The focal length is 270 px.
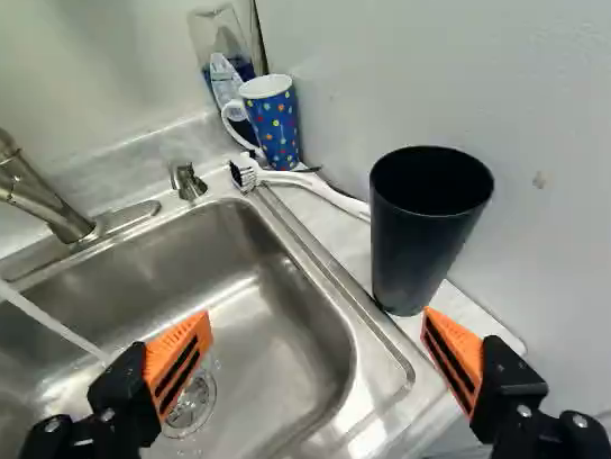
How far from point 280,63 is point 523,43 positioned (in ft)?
1.27

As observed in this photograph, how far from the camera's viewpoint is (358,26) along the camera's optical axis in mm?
287

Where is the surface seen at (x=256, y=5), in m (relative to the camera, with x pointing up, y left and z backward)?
(0.359, 0.078, -0.462)

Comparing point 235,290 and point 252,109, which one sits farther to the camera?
point 235,290

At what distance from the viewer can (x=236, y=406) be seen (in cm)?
43.9

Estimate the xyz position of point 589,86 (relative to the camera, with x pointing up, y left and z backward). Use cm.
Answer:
(8.1, -16.0, -14.7)

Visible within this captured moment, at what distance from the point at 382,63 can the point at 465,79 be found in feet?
0.31

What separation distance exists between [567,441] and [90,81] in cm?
65.0

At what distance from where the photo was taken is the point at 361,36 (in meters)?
0.29

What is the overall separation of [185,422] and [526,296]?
21.00 inches

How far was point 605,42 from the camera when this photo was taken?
13.4 cm

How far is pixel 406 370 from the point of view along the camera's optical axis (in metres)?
0.26

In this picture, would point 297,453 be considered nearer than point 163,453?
Yes

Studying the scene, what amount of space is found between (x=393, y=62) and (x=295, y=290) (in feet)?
1.07

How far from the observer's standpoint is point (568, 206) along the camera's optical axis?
17.8 centimetres

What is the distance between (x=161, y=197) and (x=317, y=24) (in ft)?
1.27

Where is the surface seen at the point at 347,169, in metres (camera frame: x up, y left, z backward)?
(0.092, -0.066, -0.425)

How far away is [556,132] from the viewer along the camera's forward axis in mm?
170

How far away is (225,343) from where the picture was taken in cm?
51.3

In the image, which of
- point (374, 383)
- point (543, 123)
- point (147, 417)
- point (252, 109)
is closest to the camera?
point (147, 417)

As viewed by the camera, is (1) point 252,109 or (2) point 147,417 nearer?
(2) point 147,417

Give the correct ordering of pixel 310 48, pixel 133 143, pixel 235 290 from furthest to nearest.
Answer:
pixel 235 290 > pixel 133 143 > pixel 310 48

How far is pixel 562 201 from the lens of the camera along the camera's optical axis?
0.18m
